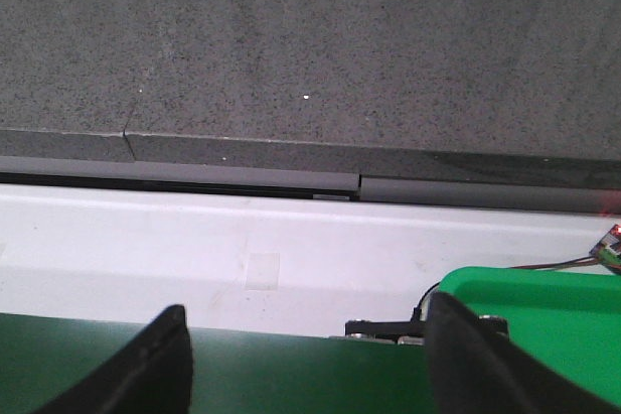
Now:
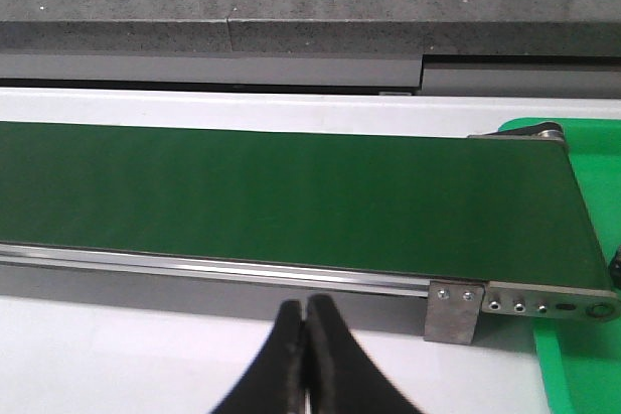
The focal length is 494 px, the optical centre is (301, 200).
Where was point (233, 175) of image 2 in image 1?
hidden
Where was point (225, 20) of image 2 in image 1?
[122, 134]
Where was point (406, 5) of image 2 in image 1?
[340, 114]
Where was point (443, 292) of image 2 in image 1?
out of view
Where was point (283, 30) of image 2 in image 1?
[194, 146]
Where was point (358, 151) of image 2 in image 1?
[272, 366]
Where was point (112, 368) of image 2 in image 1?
out of view
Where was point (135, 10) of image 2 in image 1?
[10, 109]
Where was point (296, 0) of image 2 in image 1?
[211, 96]
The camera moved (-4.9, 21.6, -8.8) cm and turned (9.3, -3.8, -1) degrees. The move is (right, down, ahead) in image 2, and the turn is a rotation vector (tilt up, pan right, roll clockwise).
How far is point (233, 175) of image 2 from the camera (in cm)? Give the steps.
In image 1: hidden, so can't triangulate
Depth ≈ 41.1 cm
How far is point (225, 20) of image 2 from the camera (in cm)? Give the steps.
In image 1: (122, 134)
Lens distortion: small
With the camera's turn undone = (122, 134) rotated by (-9.3, 3.8, 1) degrees = (160, 212)
Parallax in y = 212 − 20 = 192 px
Pixels from centre = 212 − 200 = 12 px
Depth = (focal length × move down − pixels from centre × move ahead) ÷ parallax = (494 × 21.6 − 12 × (-8.8)) ÷ 192 = (10670.4 − (-105.6)) ÷ 192 = 10776 ÷ 192 = 56.1 cm
